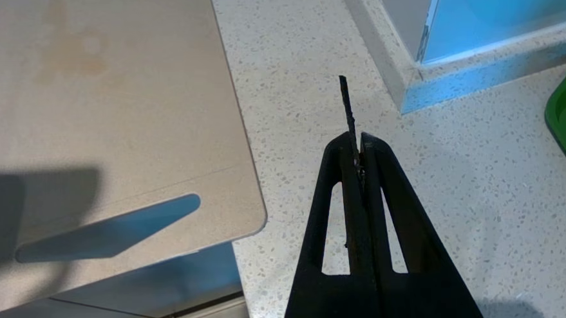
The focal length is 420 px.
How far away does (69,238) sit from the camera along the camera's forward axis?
0.349 meters

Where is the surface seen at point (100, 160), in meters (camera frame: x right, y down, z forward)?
(-0.159, 0.001, 0.375)

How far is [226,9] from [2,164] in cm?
25.8

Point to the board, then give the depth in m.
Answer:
(92, 108), 0.399 m

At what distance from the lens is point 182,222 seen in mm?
342

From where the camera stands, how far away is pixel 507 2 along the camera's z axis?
0.303 metres

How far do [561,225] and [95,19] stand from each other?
1.576ft

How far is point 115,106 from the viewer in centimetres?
39.7

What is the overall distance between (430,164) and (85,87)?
12.92 inches

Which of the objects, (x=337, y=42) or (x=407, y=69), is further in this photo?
(x=337, y=42)

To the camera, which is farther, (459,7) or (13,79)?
(13,79)

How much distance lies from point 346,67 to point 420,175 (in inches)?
5.09

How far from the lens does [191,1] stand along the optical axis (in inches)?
17.76

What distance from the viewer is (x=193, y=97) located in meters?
0.394

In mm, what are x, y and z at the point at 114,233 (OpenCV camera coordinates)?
(-136, 61, 347)

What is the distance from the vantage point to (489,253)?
305 mm

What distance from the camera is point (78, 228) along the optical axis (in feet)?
1.142
